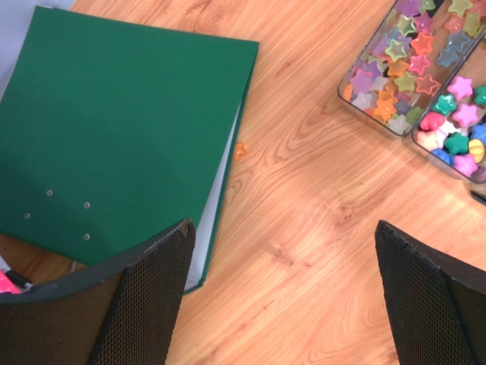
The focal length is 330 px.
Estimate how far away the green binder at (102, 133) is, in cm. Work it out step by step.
Physical size ~ 28.2 cm
Edge pixels: (74, 260), (128, 23)
Apparent size = sqrt((128 - 74)**2 + (260 - 23)**2) = 243 px
Depth = focal length * physical size / apparent size = 330 * 28.2 / 243 = 38.3 cm
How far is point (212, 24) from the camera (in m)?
0.387
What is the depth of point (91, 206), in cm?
35.8
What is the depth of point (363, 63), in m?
0.325
